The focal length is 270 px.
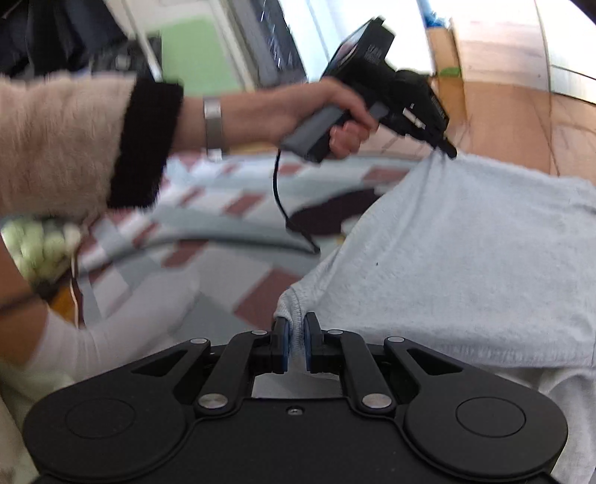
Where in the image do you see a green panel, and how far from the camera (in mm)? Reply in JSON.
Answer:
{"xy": [194, 56], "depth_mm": 863}

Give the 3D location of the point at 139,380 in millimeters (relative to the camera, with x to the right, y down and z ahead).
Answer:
(-42, 33, 62)

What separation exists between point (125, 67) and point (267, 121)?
95.3 centimetres

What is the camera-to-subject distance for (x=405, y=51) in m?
1.040

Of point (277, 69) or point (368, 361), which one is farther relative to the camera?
point (277, 69)

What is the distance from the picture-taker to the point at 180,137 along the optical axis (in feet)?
0.635

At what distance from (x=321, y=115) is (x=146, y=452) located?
0.800 feet

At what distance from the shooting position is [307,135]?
21.6 cm

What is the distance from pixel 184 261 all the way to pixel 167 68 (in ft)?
2.912

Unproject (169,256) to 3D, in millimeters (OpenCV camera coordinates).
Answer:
(-205, -4, 428)

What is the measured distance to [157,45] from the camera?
698mm

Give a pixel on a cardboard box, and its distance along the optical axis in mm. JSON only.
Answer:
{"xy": [441, 44], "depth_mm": 887}

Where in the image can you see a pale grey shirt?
(465,260)

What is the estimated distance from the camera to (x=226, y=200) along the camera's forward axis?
0.516 metres

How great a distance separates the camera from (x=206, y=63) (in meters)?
0.914

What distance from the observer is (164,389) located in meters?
0.060

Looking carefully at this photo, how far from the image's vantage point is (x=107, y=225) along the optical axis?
683 millimetres

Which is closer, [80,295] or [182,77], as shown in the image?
[80,295]

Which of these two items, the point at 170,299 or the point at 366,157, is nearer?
the point at 170,299

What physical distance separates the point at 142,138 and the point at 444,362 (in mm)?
230
